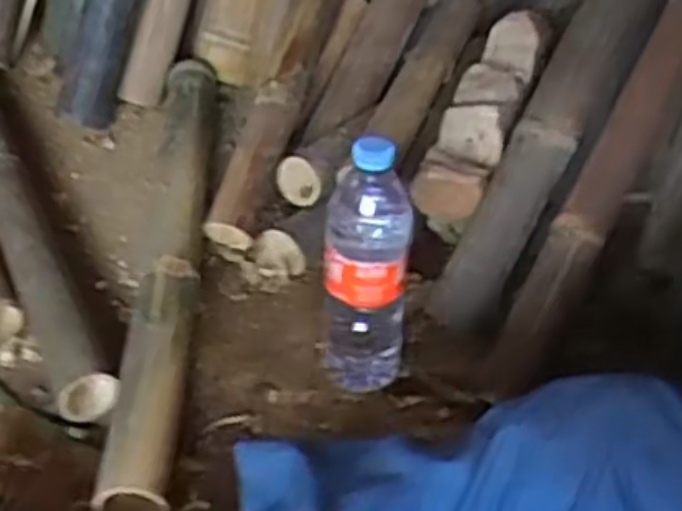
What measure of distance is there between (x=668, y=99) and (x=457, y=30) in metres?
0.324

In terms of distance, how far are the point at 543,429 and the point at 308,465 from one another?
15.2 cm

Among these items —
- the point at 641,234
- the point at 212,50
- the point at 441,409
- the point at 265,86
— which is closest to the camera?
the point at 441,409

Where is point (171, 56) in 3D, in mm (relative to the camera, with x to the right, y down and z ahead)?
(-206, -242, 1198)

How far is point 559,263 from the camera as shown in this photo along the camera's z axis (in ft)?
2.725

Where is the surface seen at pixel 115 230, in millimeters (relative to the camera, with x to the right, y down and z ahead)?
(-239, -26, 1045)

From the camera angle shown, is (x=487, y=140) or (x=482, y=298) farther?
(x=487, y=140)

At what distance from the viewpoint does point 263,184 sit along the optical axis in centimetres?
101.7

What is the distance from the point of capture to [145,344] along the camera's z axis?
84.2cm

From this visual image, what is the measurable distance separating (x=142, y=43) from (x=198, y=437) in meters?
0.551

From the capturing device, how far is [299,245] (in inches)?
38.40

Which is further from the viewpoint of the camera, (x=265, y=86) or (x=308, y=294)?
(x=265, y=86)

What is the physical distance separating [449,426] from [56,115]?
2.179 feet

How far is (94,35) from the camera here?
114.9 cm

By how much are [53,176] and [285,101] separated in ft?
0.962

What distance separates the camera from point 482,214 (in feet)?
2.839

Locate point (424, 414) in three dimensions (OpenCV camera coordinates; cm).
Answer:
(7.1, 13.5, 83.0)

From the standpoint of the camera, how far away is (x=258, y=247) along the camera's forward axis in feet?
3.288

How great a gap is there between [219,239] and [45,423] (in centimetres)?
26.9

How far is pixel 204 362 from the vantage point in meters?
0.903

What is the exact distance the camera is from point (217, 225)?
3.248 feet

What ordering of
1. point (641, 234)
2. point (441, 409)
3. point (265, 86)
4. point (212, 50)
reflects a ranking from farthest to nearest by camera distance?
point (212, 50)
point (265, 86)
point (641, 234)
point (441, 409)

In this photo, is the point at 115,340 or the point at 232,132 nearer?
the point at 115,340
